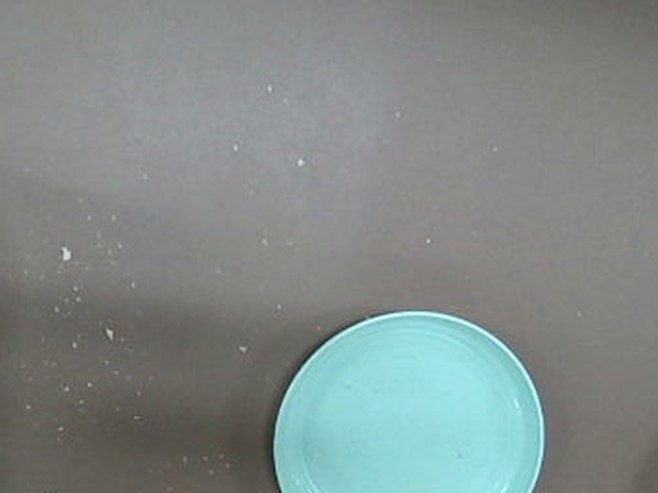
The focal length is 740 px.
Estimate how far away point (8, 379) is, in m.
0.548
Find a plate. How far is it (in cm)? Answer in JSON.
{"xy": [408, 427], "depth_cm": 55.8}
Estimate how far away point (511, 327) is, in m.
0.554
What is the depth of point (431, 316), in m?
0.532
